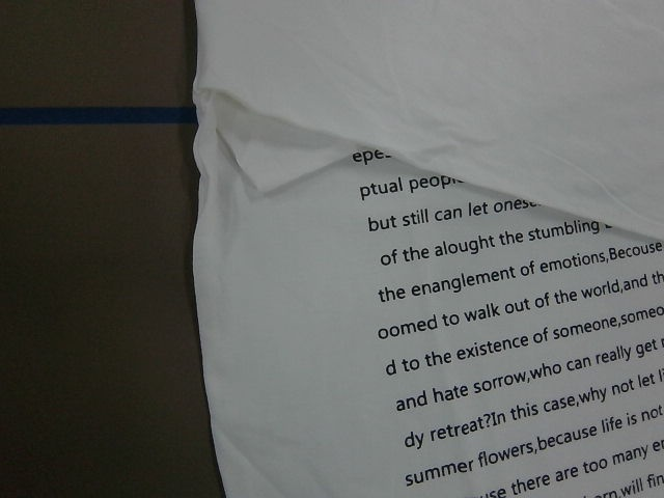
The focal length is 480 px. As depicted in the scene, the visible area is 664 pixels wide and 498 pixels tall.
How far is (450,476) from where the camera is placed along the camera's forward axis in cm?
29.6

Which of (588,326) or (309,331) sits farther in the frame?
(588,326)

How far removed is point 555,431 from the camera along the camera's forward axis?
0.31 metres

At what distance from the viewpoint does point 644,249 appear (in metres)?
0.34

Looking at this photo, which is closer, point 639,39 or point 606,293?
point 606,293

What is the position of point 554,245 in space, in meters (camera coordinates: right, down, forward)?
(0.150, -0.004, 0.326)

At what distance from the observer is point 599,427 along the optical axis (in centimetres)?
32.0

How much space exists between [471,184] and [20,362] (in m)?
0.29

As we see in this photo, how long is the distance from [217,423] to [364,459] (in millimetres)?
89

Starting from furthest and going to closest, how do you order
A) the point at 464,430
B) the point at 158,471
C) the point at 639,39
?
the point at 639,39
the point at 464,430
the point at 158,471

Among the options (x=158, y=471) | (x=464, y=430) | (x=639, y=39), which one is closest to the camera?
(x=158, y=471)

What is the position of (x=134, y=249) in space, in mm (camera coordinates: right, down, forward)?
(-113, -1, 274)

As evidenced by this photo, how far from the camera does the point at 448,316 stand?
1.004 feet

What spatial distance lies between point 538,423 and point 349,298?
0.489ft

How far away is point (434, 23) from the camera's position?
325mm

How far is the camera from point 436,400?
0.30 meters

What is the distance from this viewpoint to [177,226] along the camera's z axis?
0.918 feet

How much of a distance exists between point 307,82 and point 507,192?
0.491 ft

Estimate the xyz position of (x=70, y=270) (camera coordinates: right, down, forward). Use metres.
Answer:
(-0.145, 0.010, 0.267)

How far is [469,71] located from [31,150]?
0.28m

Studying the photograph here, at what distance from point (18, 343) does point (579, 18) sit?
1.385 feet

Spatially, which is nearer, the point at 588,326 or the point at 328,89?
the point at 328,89

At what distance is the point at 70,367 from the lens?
0.26 meters
